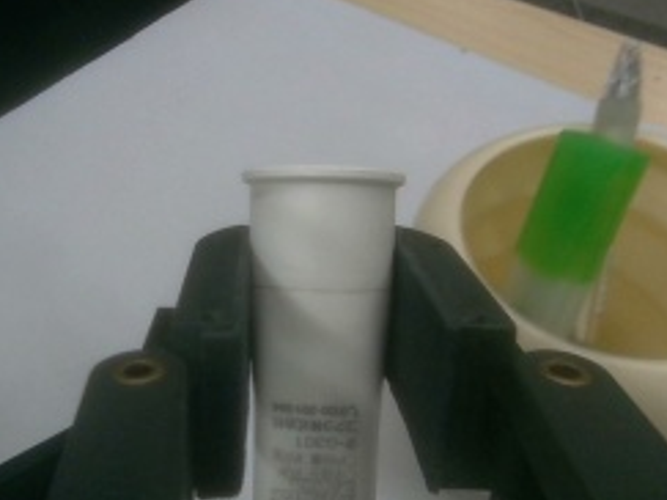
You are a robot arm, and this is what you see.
Q1. How far from the camera would you say the spot at (166, 232) is? Roughly is fine. Tell me briefly.
A1. Roughly 12 in.

Q2. Find the distance between the spot at (660, 270) and the camera. Roughly is fine. Tell me briefly.
A2. It's 8 in away.

Q3. Measure how far the spot at (660, 270) and the spot at (404, 193) are from each other. Roughly is fine. Tell me briefly.
A3. It comes to 5 in.

Q4. Looking at this photo, would you say the spot at (564, 185) is nearer to the camera than the spot at (355, 487)? (yes/no)
A4. No

Q5. What depth does the camera see the spot at (404, 193) at? Roughly is fine. Tell me briefly.
A5. It's roughly 12 in from the lens.

Q6. I'd like the distance from the camera to the spot at (415, 273). Roughly is fine. Tell me briefly.
A6. It's roughly 3 in from the lens.

Q7. Check whether the distance from the camera to the spot at (325, 215) is below 4.2 in. (yes/no)
A7. Yes

